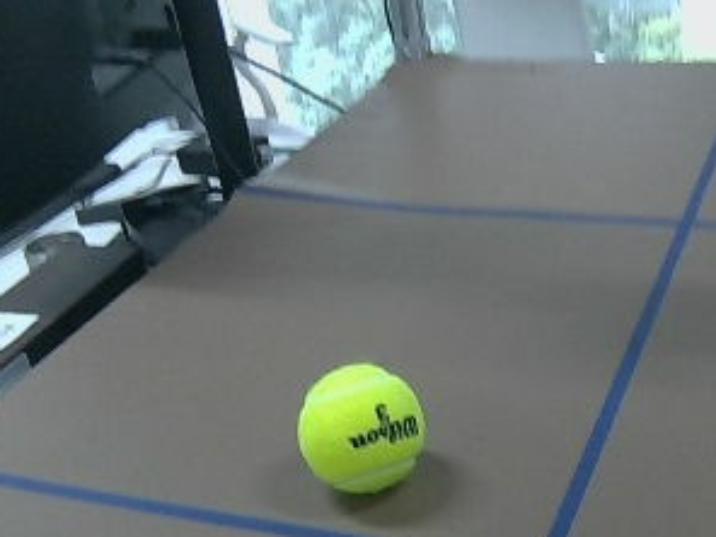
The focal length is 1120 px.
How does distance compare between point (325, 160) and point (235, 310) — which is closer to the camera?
point (235, 310)

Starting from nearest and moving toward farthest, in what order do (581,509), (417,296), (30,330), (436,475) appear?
(581,509)
(436,475)
(417,296)
(30,330)

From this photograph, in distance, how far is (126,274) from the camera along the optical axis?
1023 mm

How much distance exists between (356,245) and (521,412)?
279 mm

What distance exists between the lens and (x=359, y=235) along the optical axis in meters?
0.915

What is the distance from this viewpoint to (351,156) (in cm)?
107.5

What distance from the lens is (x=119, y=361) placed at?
2.589 ft

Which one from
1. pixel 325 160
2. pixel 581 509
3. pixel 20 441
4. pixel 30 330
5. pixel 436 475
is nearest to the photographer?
pixel 581 509

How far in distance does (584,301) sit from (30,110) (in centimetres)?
48.5

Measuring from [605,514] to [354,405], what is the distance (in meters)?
0.144

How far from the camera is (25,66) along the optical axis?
3.126ft

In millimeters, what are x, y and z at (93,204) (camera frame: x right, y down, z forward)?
(-281, -67, 1253)

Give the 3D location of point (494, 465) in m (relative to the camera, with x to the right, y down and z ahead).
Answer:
(0.076, 0.111, 0.621)

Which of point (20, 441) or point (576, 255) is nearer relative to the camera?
point (20, 441)

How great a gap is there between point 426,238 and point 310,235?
3.87 inches

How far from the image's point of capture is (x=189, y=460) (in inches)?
26.40

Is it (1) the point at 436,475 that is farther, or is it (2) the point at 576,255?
(2) the point at 576,255

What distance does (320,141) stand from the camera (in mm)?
1119

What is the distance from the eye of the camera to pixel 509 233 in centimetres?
88.2

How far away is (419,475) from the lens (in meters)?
0.625

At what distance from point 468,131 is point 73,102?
358 millimetres

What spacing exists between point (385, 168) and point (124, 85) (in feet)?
0.871

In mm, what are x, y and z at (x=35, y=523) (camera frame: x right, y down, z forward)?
(-178, 142, 638)
